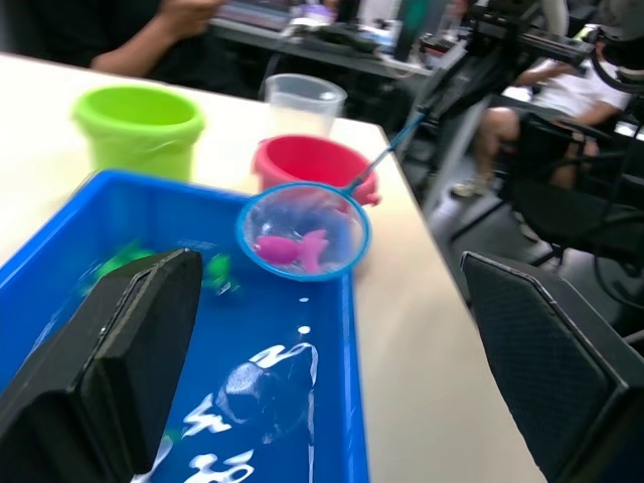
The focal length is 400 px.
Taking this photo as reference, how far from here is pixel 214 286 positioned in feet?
0.984

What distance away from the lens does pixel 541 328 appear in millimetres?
68

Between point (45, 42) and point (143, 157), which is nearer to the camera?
point (143, 157)

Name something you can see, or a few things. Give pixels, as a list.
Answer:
- cup (303,104)

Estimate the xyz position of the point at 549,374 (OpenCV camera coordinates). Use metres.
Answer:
(0.040, 0.023, 0.067)

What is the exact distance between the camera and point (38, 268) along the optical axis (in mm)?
215

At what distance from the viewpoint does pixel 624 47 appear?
0.290 metres

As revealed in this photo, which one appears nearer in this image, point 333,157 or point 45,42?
point 333,157

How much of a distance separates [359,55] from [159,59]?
507mm

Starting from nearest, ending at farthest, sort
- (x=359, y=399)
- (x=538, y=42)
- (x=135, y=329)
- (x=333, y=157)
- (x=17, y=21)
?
(x=135, y=329) → (x=359, y=399) → (x=538, y=42) → (x=333, y=157) → (x=17, y=21)

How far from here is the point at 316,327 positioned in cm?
27.6

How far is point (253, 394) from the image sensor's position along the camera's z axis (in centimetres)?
23.7

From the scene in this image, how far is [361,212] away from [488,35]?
0.523ft

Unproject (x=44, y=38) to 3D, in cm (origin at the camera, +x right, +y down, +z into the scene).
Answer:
(-61.3, -45.3, 87.5)

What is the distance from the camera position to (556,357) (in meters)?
0.065

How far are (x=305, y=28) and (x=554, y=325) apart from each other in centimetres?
116.0

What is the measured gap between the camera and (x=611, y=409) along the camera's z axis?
5.7 cm

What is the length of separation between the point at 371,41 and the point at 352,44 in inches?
2.39
